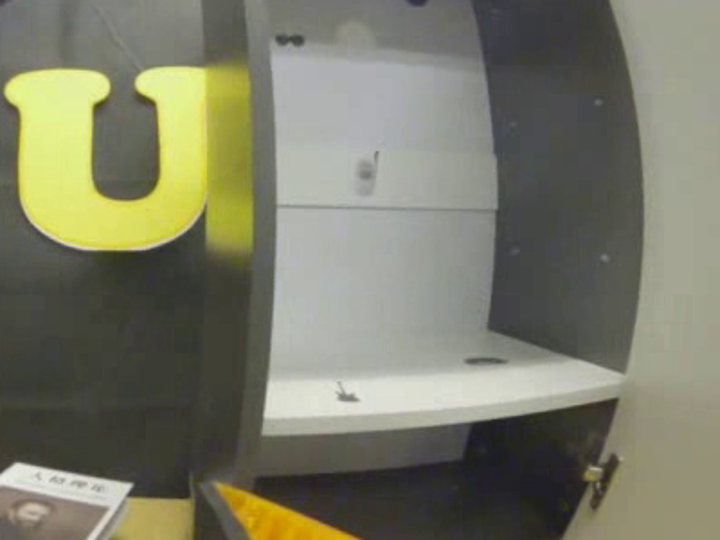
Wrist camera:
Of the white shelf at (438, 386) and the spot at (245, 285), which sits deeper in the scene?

The white shelf at (438, 386), I'd say.

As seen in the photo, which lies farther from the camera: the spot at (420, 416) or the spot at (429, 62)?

That would be the spot at (429, 62).

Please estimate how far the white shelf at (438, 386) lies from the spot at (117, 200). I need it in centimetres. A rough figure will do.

My estimate is 60 centimeters.

